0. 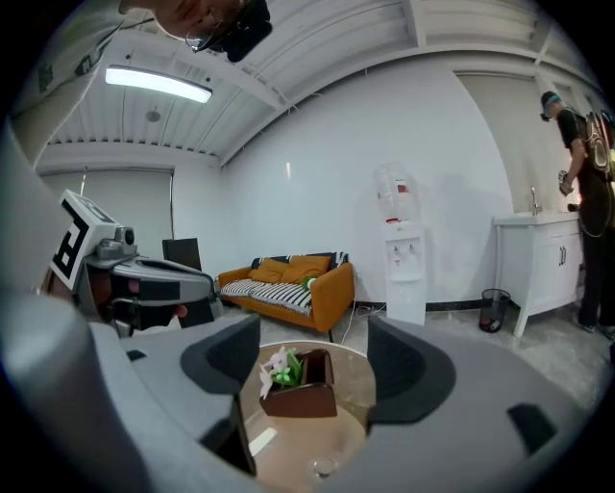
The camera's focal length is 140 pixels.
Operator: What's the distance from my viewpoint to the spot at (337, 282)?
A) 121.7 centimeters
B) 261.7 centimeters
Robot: A
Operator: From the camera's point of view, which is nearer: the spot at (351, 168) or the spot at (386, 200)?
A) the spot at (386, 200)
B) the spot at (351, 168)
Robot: A
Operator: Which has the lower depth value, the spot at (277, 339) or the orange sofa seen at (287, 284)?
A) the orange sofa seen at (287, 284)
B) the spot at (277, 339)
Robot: B
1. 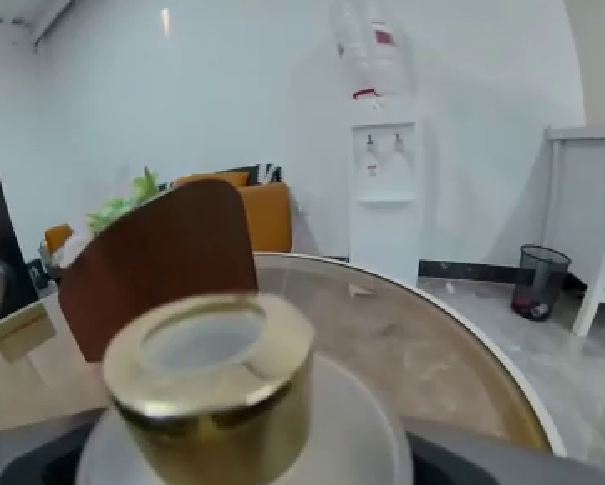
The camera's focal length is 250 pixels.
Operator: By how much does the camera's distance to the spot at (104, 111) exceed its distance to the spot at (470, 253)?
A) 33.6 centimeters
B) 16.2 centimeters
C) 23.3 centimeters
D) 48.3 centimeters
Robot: A
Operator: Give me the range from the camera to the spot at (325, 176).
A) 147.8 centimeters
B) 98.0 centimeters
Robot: A
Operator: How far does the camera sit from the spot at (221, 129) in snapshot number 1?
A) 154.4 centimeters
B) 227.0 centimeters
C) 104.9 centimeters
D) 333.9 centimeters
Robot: A
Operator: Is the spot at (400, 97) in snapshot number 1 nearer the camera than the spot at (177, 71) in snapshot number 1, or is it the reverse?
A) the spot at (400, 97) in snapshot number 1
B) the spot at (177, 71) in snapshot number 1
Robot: A
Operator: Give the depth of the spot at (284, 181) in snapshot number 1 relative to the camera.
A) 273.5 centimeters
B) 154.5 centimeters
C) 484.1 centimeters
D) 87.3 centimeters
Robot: B
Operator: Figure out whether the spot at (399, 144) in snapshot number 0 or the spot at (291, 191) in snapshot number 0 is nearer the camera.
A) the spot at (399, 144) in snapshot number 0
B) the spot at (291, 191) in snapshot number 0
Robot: A
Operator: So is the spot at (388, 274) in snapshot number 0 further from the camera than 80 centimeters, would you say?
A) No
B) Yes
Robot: B
